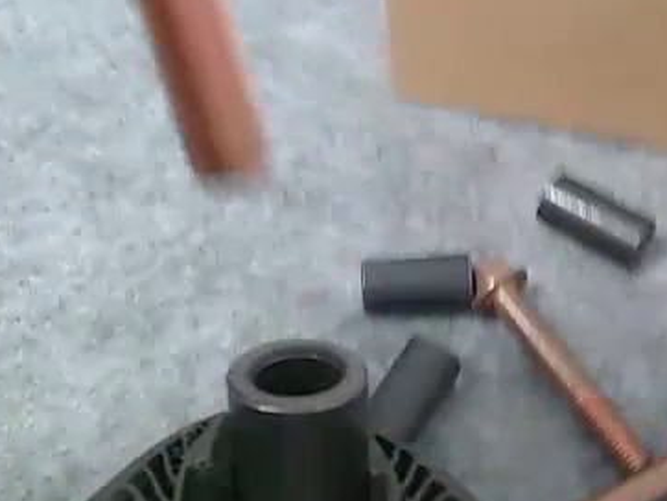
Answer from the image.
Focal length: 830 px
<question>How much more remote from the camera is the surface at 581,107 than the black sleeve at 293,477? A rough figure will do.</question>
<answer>About 7 inches further away.</answer>
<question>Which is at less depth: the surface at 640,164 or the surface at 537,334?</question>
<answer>The surface at 537,334 is closer to the camera.</answer>
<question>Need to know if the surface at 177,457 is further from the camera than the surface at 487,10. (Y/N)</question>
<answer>N</answer>
